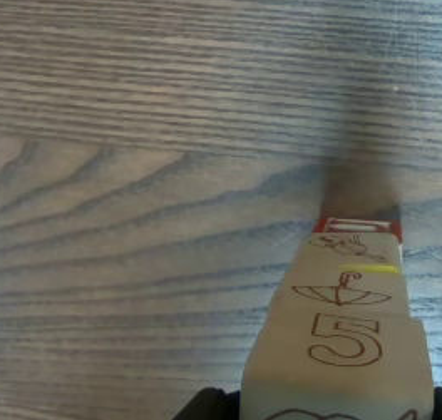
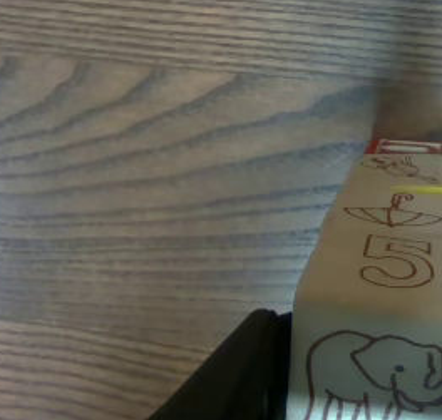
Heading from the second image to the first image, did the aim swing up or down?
Up.
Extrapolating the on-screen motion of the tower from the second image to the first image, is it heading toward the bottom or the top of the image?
The bottom.
